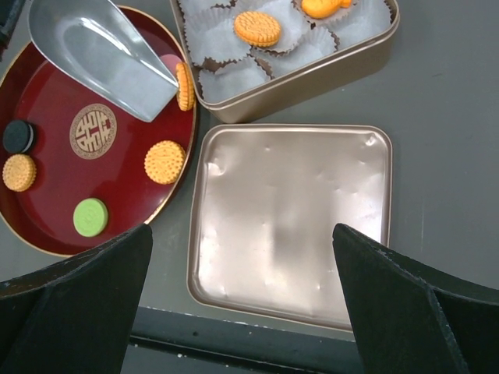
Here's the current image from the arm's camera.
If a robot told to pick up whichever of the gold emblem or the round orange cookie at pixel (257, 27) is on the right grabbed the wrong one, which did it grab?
The gold emblem.
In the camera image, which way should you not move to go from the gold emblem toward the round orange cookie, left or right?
Left.
